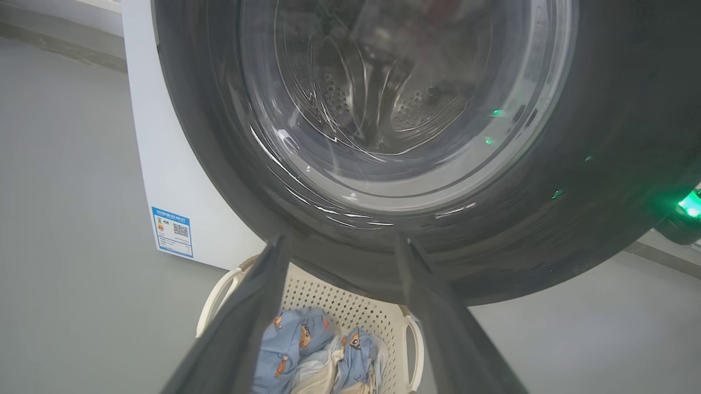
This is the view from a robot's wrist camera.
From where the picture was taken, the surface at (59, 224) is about 20.4 inches away.
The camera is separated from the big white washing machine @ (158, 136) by 14.6 inches.
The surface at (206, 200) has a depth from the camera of 17.0 inches.
